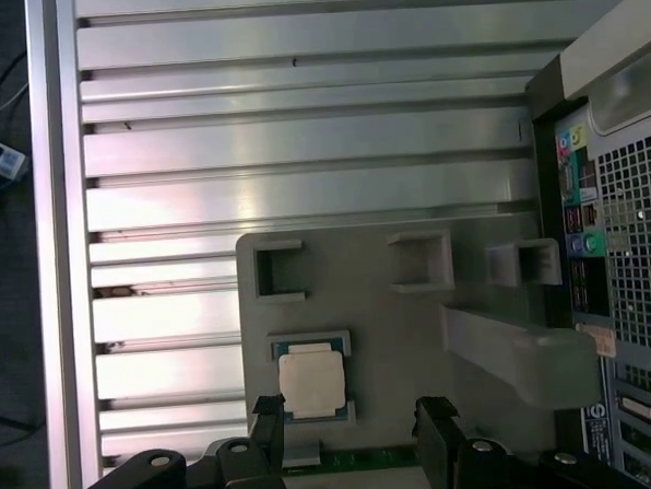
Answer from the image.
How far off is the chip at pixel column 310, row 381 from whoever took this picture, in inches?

11.3 in.

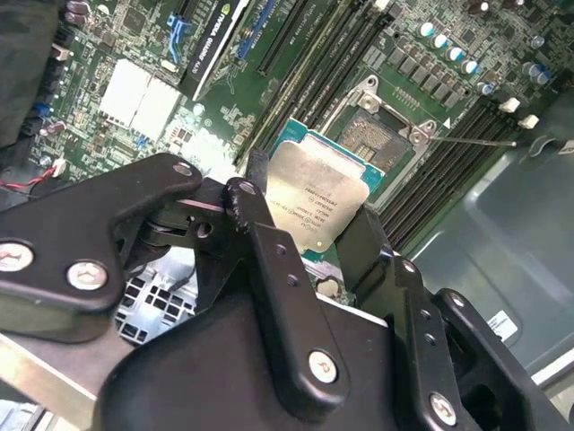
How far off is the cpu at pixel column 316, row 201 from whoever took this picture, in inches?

5.7 in.

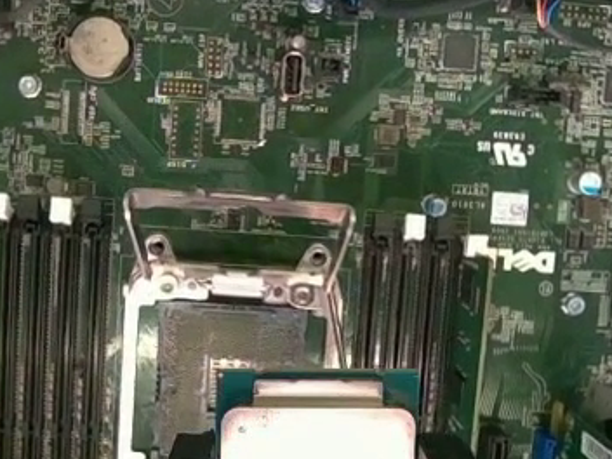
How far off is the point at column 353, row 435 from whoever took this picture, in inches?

5.8 in.

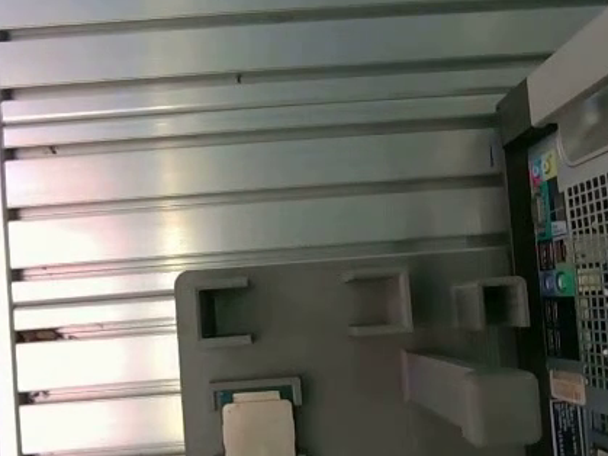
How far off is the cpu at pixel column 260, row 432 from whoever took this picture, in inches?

13.3 in.

